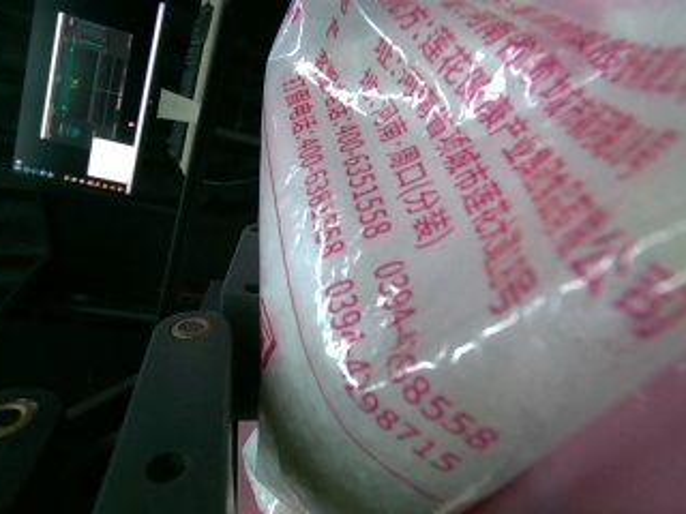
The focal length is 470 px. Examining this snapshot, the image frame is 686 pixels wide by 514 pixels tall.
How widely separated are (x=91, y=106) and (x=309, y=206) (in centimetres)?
199.8

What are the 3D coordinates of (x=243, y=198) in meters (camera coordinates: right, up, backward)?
(-0.398, 0.234, -1.835)

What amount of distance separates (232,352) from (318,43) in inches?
2.64

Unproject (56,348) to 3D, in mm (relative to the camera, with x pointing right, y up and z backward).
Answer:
(-1052, -335, -1649)

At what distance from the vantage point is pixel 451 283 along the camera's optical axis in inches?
2.73

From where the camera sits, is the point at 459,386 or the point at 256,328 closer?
the point at 459,386

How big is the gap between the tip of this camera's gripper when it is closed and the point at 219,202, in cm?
176.5

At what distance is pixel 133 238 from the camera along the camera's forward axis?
2.023 m

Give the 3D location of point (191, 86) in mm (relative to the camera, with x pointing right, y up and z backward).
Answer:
(-478, 539, -1444)

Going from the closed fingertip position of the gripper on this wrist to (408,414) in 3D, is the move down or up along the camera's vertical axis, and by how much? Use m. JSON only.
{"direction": "down", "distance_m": 0.020}

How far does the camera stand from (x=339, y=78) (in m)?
0.096

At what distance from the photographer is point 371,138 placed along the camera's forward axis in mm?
88

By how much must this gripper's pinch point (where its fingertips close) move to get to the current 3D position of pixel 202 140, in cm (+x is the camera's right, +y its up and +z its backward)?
(-37.5, 31.0, -109.6)

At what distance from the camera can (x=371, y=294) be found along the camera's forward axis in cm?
7.4

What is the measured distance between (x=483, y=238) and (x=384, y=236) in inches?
0.62

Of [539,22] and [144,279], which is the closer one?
[539,22]

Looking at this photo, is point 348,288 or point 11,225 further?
point 11,225

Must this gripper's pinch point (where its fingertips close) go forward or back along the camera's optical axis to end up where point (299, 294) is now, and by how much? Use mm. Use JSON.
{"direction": "back", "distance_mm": 31}

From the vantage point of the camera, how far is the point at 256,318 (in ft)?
0.308

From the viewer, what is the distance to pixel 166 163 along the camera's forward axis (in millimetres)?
1879

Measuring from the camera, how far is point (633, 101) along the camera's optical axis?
0.215 ft

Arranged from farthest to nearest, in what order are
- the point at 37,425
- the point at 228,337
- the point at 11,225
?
1. the point at 11,225
2. the point at 228,337
3. the point at 37,425

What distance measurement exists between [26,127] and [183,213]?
98.3cm

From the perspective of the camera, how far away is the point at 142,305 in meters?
2.075

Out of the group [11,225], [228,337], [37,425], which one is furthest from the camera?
[11,225]

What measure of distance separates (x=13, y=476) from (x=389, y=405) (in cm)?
4.9

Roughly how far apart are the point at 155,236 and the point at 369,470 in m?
2.134
